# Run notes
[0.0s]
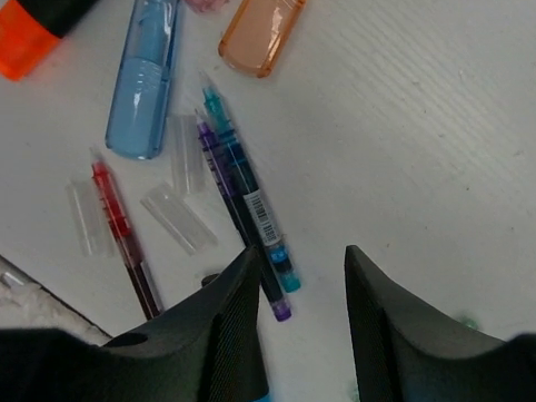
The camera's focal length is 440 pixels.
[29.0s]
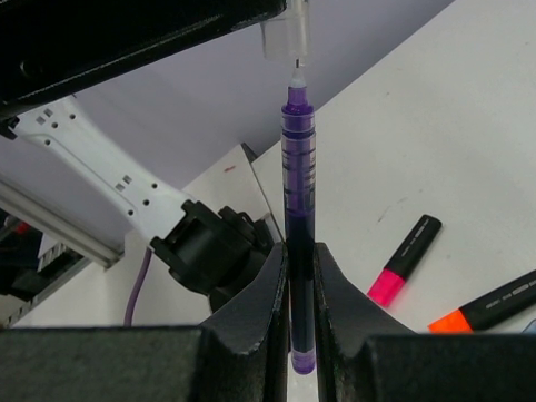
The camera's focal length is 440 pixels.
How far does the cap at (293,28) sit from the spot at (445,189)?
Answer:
Roughly 40.4 centimetres.
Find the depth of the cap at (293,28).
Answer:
Roughly 10.2 centimetres.
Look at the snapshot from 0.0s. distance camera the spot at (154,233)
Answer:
Roughly 24.5 centimetres.
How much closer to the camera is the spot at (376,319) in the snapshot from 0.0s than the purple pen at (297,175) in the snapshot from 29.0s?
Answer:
3.9 centimetres.
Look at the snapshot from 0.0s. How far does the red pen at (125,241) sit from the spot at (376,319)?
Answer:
Roughly 18.4 centimetres.
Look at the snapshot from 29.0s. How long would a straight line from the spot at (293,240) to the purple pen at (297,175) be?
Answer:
Roughly 2.2 centimetres.
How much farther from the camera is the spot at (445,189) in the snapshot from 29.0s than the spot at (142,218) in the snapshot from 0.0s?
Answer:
21.6 centimetres.
